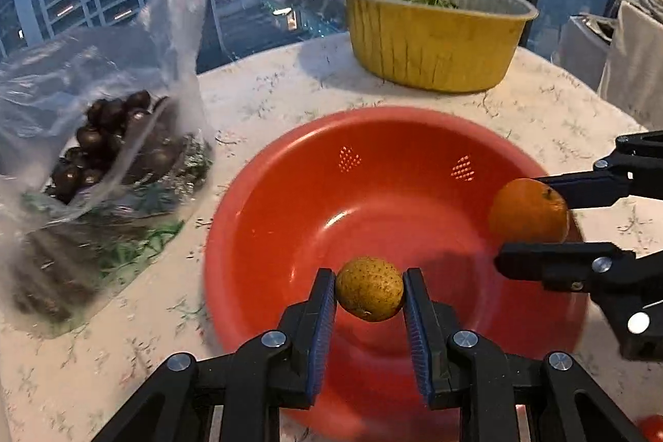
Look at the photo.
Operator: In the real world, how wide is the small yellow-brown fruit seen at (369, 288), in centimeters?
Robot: 2.5
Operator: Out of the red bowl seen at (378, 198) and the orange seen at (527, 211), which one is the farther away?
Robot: red bowl
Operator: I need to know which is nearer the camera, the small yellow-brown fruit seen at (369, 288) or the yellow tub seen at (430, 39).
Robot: small yellow-brown fruit
